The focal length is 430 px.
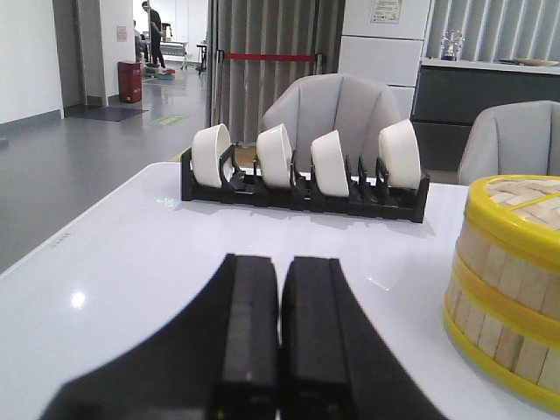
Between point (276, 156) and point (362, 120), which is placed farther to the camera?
point (362, 120)

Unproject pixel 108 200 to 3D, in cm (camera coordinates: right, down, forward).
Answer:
(-27.9, 1.7, 70.1)

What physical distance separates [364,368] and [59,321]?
0.413m

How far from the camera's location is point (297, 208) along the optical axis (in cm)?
71.2

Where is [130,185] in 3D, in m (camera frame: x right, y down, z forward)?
(-0.270, -0.008, 0.775)

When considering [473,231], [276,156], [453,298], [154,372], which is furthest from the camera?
[276,156]

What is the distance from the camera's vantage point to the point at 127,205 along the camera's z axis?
2.268ft

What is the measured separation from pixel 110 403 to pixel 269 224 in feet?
1.946

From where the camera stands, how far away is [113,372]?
0.068 meters

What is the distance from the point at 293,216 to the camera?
68.9 cm

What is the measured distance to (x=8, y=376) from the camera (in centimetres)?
34.2

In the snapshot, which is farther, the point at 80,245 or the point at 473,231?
the point at 80,245

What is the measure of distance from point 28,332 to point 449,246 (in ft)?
1.739

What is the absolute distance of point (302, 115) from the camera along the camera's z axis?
157.1cm

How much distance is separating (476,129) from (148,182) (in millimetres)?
785

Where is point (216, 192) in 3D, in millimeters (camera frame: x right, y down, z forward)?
(-107, 2, 718)

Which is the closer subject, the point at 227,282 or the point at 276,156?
the point at 227,282

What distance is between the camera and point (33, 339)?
384 millimetres

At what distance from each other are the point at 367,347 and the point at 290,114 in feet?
4.894

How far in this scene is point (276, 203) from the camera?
0.712 metres

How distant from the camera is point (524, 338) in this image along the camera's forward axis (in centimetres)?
34.8

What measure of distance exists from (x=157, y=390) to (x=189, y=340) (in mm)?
13

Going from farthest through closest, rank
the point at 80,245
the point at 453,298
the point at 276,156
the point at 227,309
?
the point at 276,156
the point at 80,245
the point at 453,298
the point at 227,309
